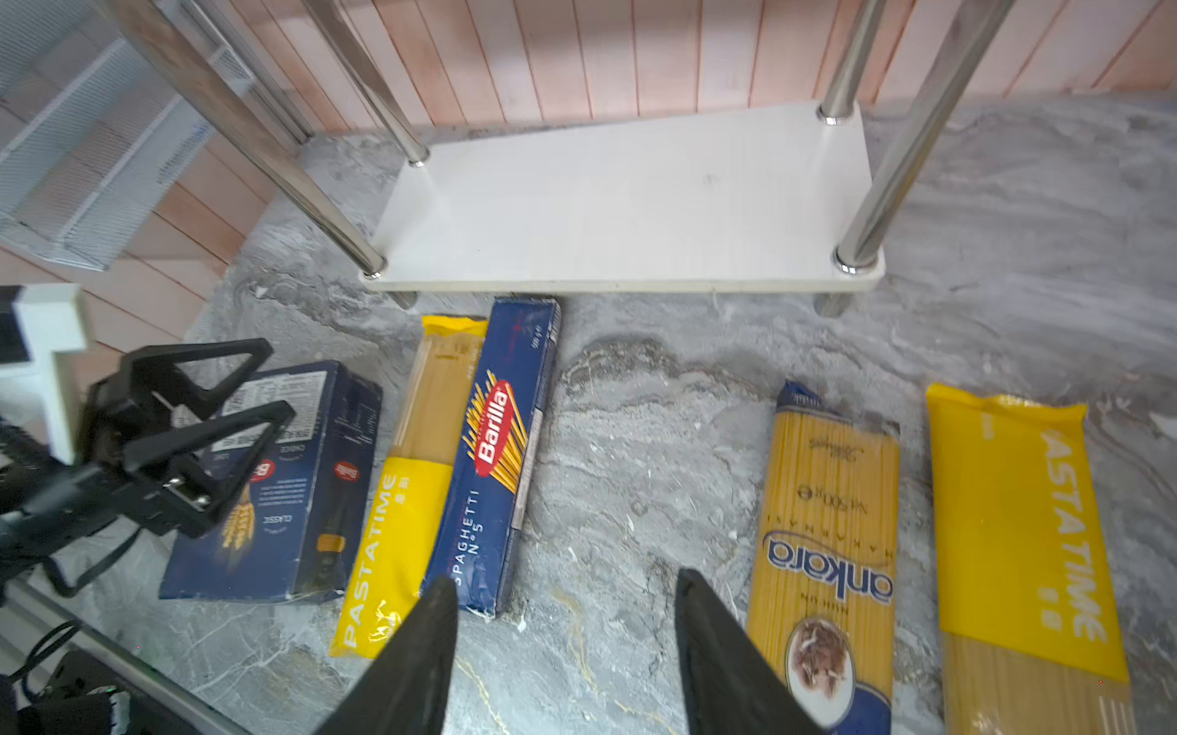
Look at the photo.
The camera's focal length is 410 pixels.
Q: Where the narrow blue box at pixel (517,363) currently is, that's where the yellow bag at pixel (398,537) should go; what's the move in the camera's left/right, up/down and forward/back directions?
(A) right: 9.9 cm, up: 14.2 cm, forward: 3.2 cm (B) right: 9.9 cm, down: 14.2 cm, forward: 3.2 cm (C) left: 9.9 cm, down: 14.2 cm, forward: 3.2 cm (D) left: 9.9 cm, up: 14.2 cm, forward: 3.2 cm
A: A
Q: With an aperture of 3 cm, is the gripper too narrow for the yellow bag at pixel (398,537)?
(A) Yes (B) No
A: A
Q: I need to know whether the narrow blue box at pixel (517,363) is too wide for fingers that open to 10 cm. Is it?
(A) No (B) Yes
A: A
